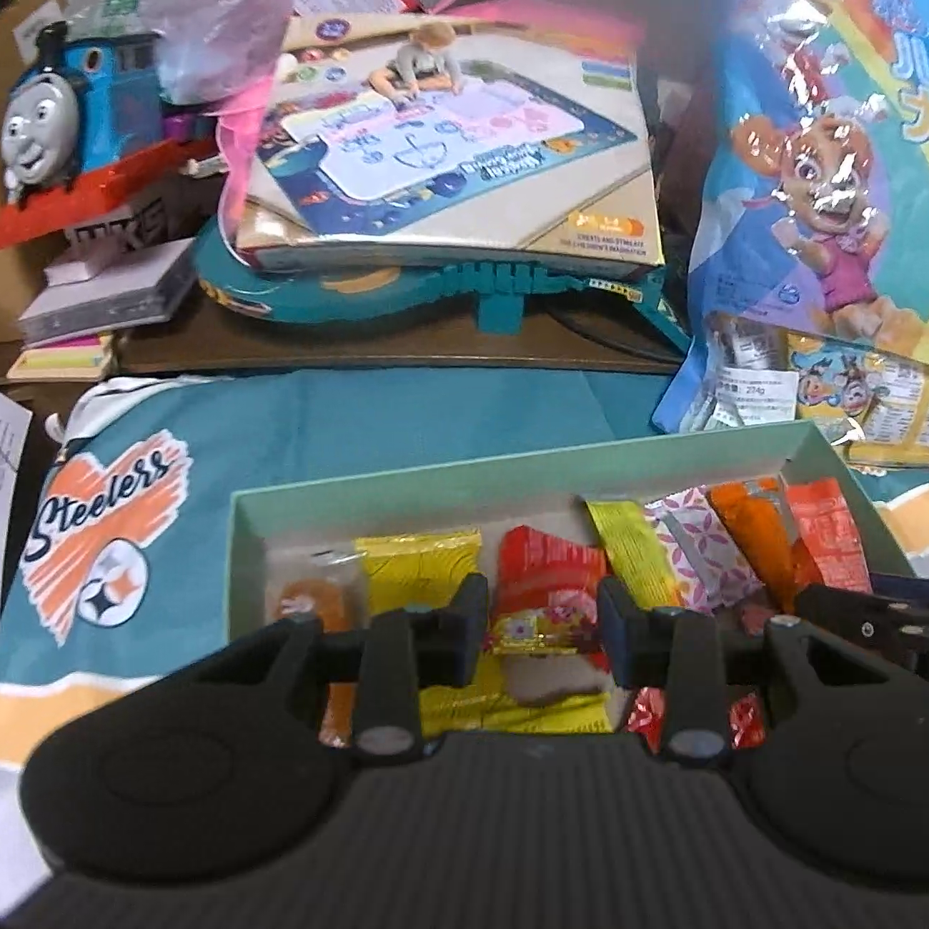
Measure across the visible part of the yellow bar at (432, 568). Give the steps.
Actual size ~ 6.2 cm
Endpoints: (364, 577), (478, 563)
Size in pixels = sqrt((478 - 364)**2 + (577 - 563)**2) = 115 px
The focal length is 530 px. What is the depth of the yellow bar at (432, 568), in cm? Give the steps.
Distance from the camera = focal length * actual size / size in pixels = 530 * 6.2 / 115 = 28.6 cm
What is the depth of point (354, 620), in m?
0.245
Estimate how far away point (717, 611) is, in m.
0.298
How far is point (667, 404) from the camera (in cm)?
41.1
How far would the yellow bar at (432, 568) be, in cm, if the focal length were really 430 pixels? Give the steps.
Distance from the camera = focal length * actual size / size in pixels = 430 * 6.2 / 115 = 23.2 cm
